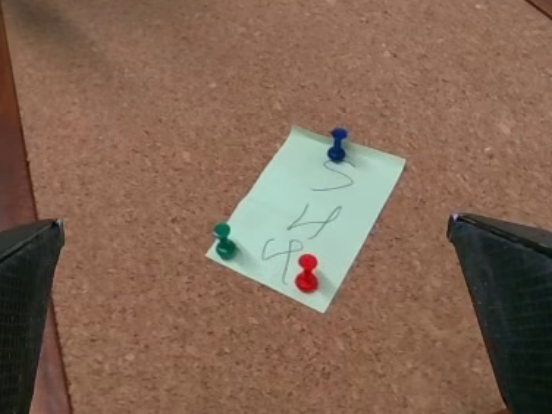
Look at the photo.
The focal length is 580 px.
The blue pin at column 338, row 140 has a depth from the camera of 24.0 centimeters.
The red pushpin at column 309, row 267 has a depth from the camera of 20.3 centimeters.
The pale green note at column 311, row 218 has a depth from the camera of 22.9 centimeters.
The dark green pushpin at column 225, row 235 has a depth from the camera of 21.2 centimeters.
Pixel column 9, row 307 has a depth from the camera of 7.4 centimeters.
